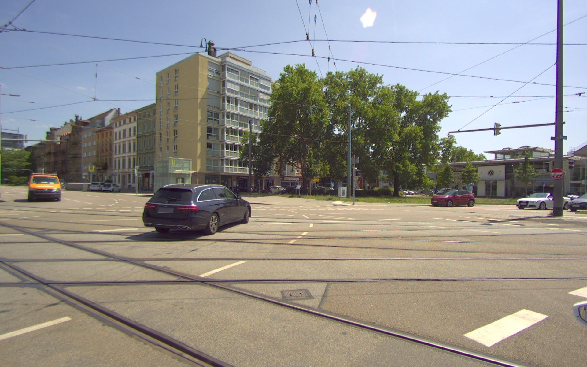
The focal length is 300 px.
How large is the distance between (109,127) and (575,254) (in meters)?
89.0

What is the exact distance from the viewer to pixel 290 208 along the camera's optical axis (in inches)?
710

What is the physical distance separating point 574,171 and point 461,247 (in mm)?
66512

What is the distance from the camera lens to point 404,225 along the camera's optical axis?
11.3 meters

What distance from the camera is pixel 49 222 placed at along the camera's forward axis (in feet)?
33.0

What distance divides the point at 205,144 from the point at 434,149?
37.9 meters

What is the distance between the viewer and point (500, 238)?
8.88 metres

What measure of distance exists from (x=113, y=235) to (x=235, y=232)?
319 centimetres

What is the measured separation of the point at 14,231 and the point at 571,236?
16.6 metres

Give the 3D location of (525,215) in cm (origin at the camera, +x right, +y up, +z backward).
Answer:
(1213, -149, -1591)

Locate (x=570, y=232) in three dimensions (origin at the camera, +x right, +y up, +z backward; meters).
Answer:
(9.42, -1.55, -10.30)

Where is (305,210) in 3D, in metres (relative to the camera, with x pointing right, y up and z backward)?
(0.55, -1.31, -16.67)

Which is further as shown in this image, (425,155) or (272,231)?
(425,155)

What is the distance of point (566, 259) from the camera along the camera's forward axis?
6338 millimetres

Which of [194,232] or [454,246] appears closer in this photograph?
[454,246]

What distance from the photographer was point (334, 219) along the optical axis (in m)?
12.9

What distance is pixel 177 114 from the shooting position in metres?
54.4

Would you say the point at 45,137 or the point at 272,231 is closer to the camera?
the point at 272,231

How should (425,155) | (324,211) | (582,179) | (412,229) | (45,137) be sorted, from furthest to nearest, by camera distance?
(582,179) > (425,155) > (45,137) > (324,211) > (412,229)

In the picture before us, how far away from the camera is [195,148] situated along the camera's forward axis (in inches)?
1995

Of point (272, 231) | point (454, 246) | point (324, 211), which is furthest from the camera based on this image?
point (324, 211)

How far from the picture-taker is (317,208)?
18177mm

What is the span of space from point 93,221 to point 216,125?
45659 millimetres
